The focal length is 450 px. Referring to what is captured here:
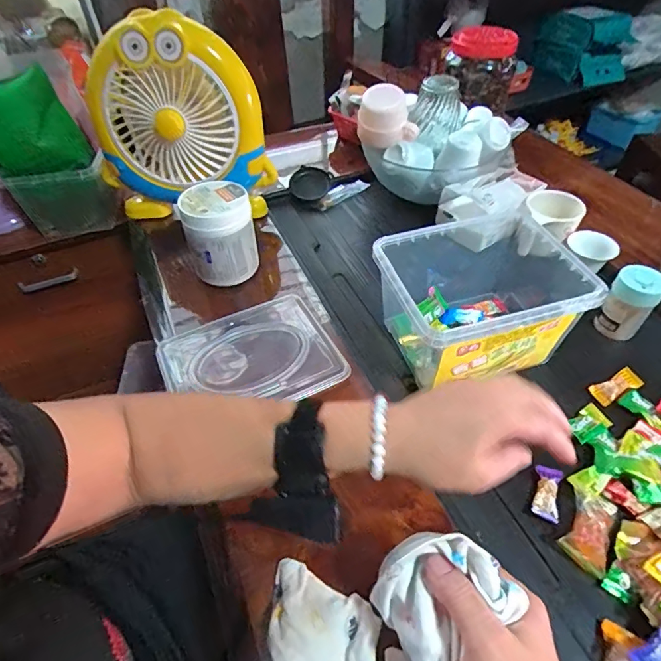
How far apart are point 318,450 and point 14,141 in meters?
0.652

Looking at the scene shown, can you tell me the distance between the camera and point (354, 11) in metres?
1.466

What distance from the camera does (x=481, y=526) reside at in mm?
407

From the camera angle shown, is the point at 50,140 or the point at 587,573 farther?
the point at 50,140

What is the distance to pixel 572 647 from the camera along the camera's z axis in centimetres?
34.9

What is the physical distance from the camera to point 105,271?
33.28 inches

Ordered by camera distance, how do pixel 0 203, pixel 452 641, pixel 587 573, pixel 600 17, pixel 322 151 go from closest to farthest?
pixel 452 641 < pixel 587 573 < pixel 0 203 < pixel 322 151 < pixel 600 17

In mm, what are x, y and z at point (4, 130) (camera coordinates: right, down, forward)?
(-460, -282, 622)

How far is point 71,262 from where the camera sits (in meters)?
0.819

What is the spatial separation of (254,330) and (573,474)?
372 millimetres

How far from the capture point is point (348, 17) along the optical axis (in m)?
1.491

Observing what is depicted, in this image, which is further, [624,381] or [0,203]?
[0,203]

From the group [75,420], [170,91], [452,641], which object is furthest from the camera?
[170,91]

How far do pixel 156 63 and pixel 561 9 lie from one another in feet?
5.577

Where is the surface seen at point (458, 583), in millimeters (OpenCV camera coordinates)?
(80, 157, 285)

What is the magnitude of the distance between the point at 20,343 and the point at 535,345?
3.278 feet

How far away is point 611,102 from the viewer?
2064 mm

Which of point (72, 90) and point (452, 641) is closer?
point (452, 641)

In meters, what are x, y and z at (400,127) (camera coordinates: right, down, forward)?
(0.108, -0.313, 0.689)

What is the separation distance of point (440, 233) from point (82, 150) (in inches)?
22.26

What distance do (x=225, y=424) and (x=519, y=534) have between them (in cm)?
27.9

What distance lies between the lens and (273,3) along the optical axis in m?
1.386

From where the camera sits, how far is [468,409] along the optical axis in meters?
0.318
